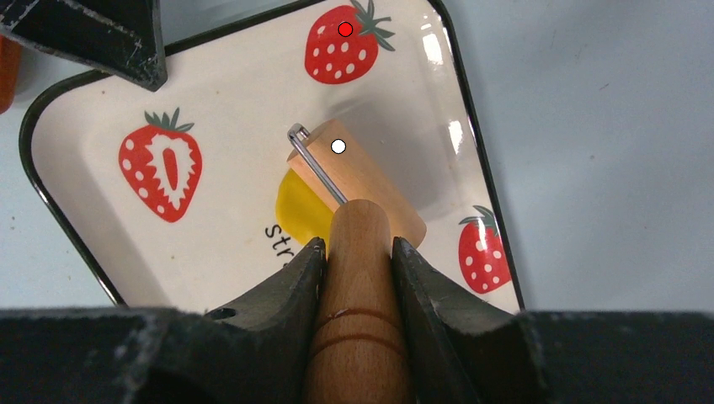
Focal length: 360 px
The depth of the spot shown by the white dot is 8 in.
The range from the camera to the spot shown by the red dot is 9 in.
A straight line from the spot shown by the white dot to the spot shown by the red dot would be 3 in long.
